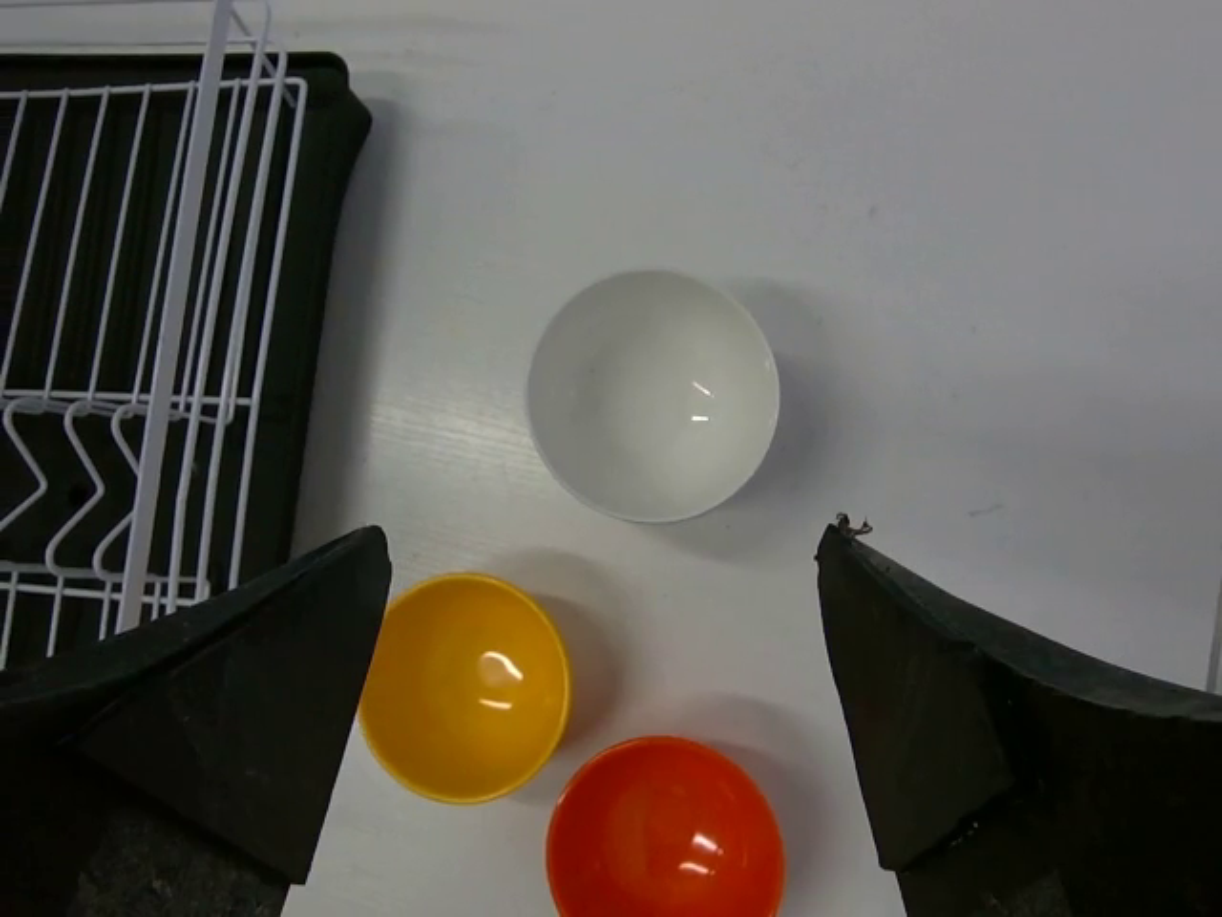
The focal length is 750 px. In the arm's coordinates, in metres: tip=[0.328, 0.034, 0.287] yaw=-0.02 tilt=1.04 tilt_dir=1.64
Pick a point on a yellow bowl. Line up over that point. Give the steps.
Yellow bowl: pixel (464, 702)
Spot straight below the gripper: (691, 566)
Gap right in the image ≈ -0.123 m
Gap up in the image ≈ -0.073 m
Image right, in the arm's axes = (cos(yaw), sin(yaw)) = (cos(-0.02), sin(-0.02)) = (1.000, -0.020)
Image up, in the arm's axes = (-sin(yaw), cos(yaw)) = (0.020, 1.000)
Move = gap right × image right + gap up × image up = -0.123 × (1.000, -0.020) + (-0.073) × (0.020, 1.000) = (-0.124, -0.071) m
Goal = tip + move = (0.328, 0.034) + (-0.124, -0.071) = (0.204, -0.037) m
Length of the move = √((-0.124)² + (-0.071)²) = 0.143 m
Lined up already (within 0.02 m)? 0.143 ≥ 0.02, so no
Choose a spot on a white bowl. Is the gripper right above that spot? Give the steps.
White bowl: pixel (652, 386)
Spot straight below the gripper: (691, 566)
Gap right in the image ≈ -0.019 m
Gap up in the image ≈ 0.096 m
Image right, in the arm's axes = (cos(yaw), sin(yaw)) = (cos(-0.02), sin(-0.02)) = (1.000, -0.020)
Image up, in the arm's axes = (-sin(yaw), cos(yaw)) = (0.020, 1.000)
Move = gap right × image right + gap up × image up = -0.019 × (1.000, -0.020) + 0.096 × (0.020, 1.000) = (-0.017, 0.096) m
Goal = tip + move = (0.328, 0.034) + (-0.017, 0.096) = (0.311, 0.130) m
Length of the move = √((-0.017)² + 0.096²) = 0.097 m
Lined up (within 0.02 m)? 0.097 ≥ 0.02, so no
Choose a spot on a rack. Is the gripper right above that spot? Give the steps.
Rack: pixel (138, 316)
Spot straight below the gripper: (691, 566)
Gap right in the image ≈ -0.313 m
Gap up in the image ≈ 0.141 m
Image right, in the arm's axes = (cos(yaw), sin(yaw)) = (cos(-0.02), sin(-0.02)) = (1.000, -0.020)
Image up, in the arm's axes = (-sin(yaw), cos(yaw)) = (0.020, 1.000)
Move = gap right × image right + gap up × image up = -0.313 × (1.000, -0.020) + 0.141 × (0.020, 1.000) = (-0.310, 0.147) m
Goal = tip + move = (0.328, 0.034) + (-0.310, 0.147) = (0.018, 0.181) m
Length of the move = √((-0.310)² + 0.147²) = 0.343 m
Lined up (within 0.02 m)? 0.343 ≥ 0.02, so no
